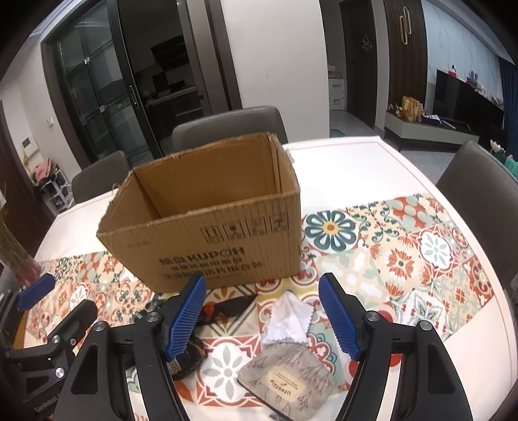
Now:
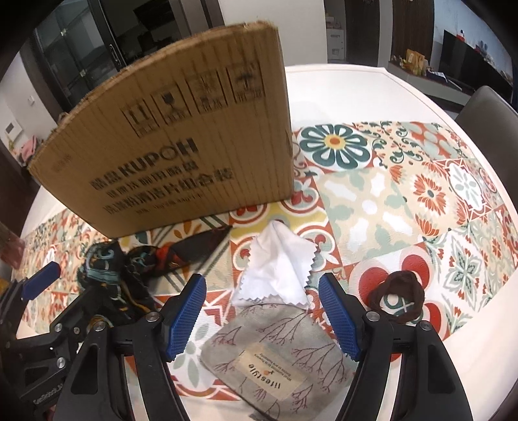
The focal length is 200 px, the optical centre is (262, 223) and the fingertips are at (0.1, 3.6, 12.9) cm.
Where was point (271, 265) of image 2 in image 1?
[285, 320]
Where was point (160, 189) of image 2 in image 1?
[213, 269]
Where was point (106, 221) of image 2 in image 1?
[159, 282]
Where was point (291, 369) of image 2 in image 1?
[297, 381]
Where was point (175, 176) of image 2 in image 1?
[226, 264]
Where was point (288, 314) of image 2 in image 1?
[296, 348]
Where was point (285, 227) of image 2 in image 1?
[294, 295]
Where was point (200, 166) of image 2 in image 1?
[243, 260]
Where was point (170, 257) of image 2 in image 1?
[215, 313]
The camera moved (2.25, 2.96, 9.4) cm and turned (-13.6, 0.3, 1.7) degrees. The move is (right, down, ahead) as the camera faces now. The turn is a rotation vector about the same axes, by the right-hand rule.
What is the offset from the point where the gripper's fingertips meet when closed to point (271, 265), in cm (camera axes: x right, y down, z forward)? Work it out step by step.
Same point in image 1: (285, 320)
Lens distortion: too large to triangulate
Depth by eye ≈ 13.9 cm
Right of the camera = (x - centre x) * depth / focal length = (271 - 262) * 13.9 / 200 = 0.6 cm
Down from the camera = (y - centre y) * depth / focal length = (265 - 223) * 13.9 / 200 = 2.9 cm
Offset = (right, down, depth) - fingertips = (0.6, 2.9, 13.9) - (0.1, 3.6, 12.9) = (0.5, -0.7, 1.0) cm
Would closing now pinch that exact spot? maybe
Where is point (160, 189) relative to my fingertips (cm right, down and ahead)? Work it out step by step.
Same point in image 1: (213, 269)
Lens distortion: too large to triangulate
Depth by eye ≈ 14.6 cm
Right of the camera ≈ -8.2 cm
Down from the camera ≈ -2.8 cm
Offset = (right, down, depth) - fingertips = (-8.2, -2.8, 14.6) - (0.1, 3.6, 12.9) = (-8.3, -6.4, 1.7) cm
Would closing now pinch that exact spot? no
